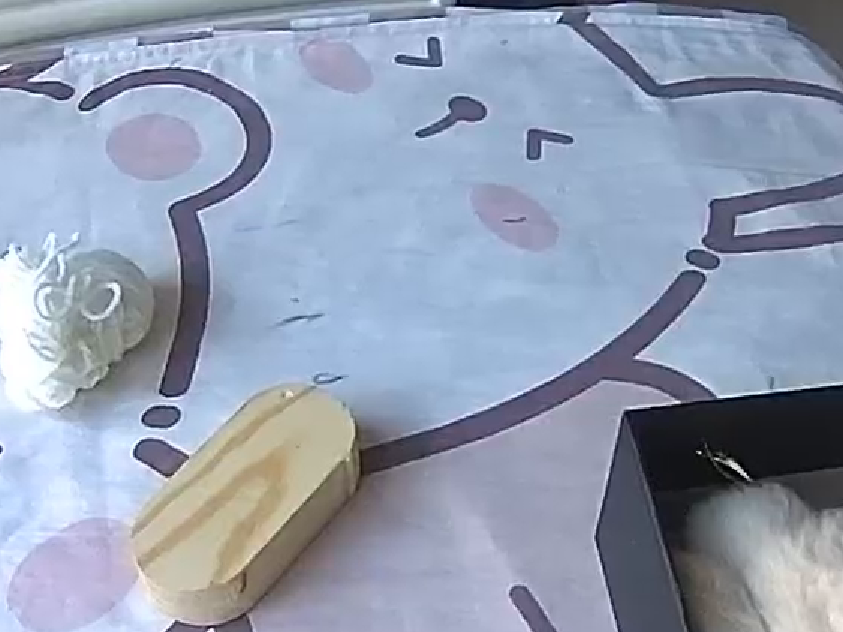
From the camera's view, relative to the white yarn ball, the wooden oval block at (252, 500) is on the right.
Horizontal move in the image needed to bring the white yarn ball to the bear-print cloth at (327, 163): right.
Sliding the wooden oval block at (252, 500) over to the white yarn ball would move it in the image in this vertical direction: up.
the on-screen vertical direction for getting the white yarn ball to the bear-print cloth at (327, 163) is up
